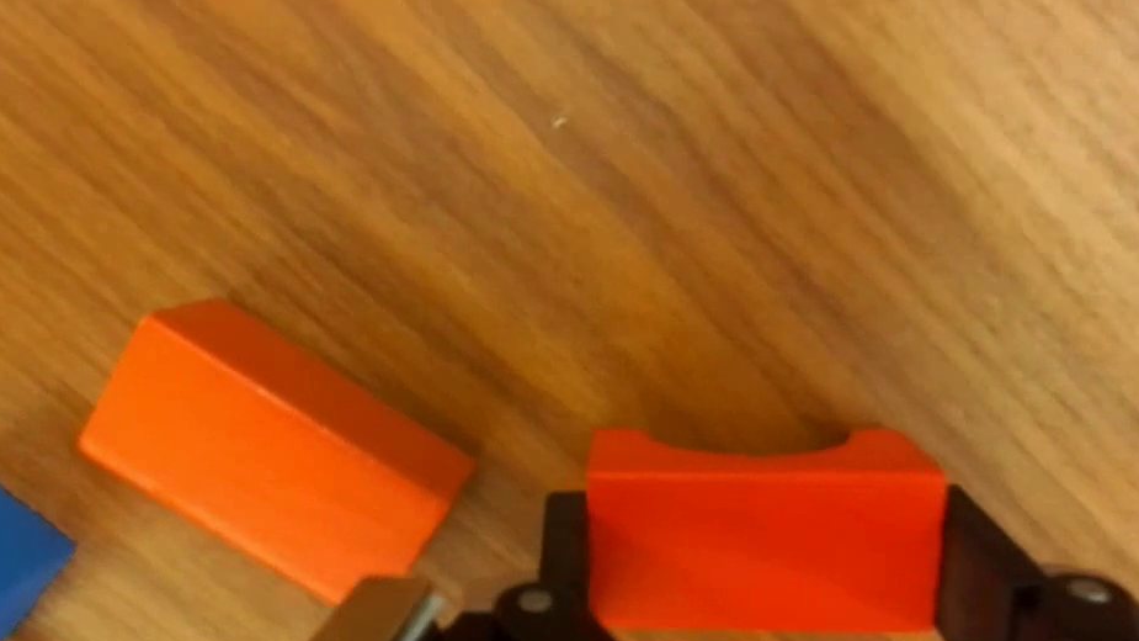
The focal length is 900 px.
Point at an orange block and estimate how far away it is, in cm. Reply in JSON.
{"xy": [234, 425], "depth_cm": 15.1}
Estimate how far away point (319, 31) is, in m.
0.163
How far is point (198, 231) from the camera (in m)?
0.173
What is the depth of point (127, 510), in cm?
18.9
